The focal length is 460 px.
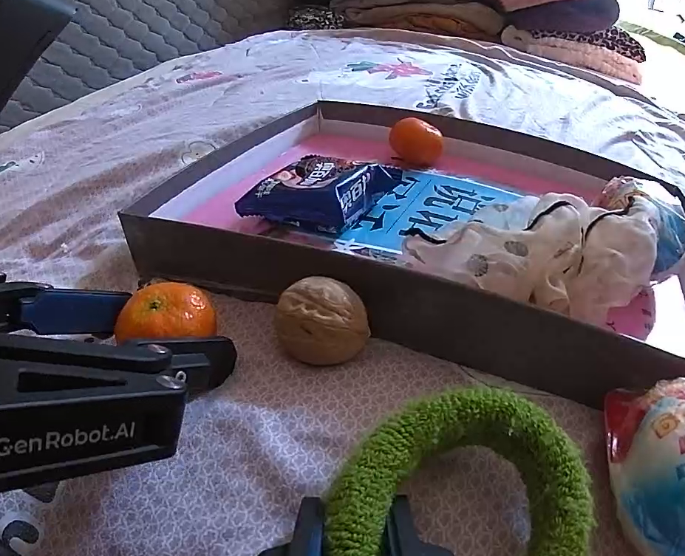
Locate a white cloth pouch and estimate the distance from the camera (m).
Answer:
(554,248), 0.149 m

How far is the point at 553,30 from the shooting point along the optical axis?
0.951m

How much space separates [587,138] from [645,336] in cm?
32.6

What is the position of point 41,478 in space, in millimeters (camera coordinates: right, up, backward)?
(-59, -34, -67)

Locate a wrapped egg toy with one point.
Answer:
[661,226]

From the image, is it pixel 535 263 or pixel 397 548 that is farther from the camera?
pixel 535 263

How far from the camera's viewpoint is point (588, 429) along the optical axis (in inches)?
5.38

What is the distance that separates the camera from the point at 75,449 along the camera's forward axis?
74mm

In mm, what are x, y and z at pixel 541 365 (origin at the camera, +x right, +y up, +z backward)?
(72, -29, -151)

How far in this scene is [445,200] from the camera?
27.3 cm

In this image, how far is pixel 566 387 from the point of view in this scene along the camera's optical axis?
5.89 inches

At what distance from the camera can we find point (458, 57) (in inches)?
27.04

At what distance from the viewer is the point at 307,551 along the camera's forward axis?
0.263 feet

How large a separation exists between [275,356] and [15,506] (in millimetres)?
114

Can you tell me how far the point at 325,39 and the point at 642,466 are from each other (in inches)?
33.99

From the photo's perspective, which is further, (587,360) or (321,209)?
(321,209)

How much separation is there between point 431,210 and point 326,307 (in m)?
0.130

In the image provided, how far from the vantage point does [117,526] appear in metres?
0.110
